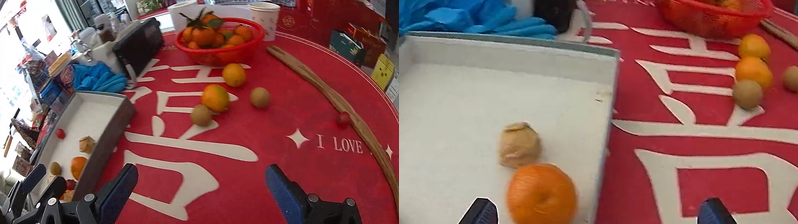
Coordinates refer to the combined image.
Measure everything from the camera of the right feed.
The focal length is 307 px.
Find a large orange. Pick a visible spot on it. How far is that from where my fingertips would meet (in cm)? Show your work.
Where the fingertips would meet: at (595, 202), depth: about 13.1 cm
Large orange: at (543, 198), depth: about 14.4 cm
Forward = object depth - fingertip depth = 14.4 - 13.1 = 1.3 cm
Right of the fingertips: about -2.6 cm
Down from the fingertips: about 0.2 cm
Distance = sqrt(forward^2 + right^2 + down^2) = sqrt(1.3^2 + (-2.6)^2 + 0.2^2) = 2.9 cm
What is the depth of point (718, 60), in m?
0.300
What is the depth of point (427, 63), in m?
0.264
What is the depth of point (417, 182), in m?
0.174
